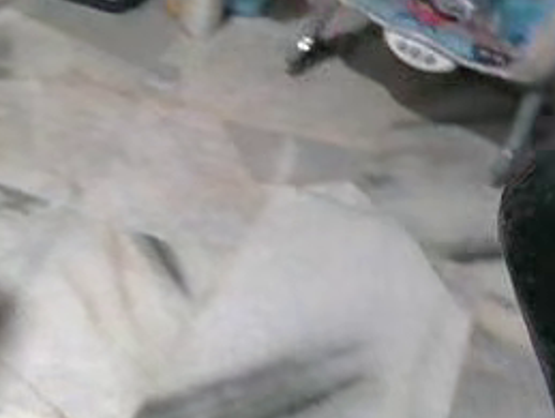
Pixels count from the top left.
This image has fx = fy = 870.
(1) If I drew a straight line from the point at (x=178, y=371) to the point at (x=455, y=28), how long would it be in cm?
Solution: Just about 79 cm.
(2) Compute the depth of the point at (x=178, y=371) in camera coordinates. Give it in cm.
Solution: The depth is 108 cm.
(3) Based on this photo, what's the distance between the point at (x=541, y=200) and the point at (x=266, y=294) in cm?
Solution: Around 112 cm, point to point.
